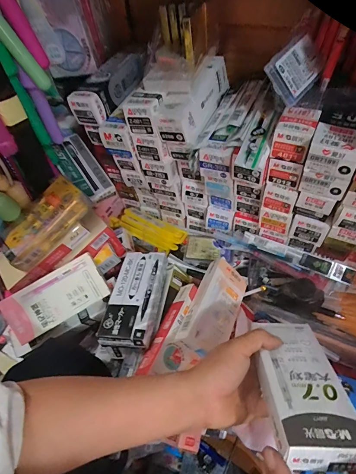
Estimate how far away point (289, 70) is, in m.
0.364
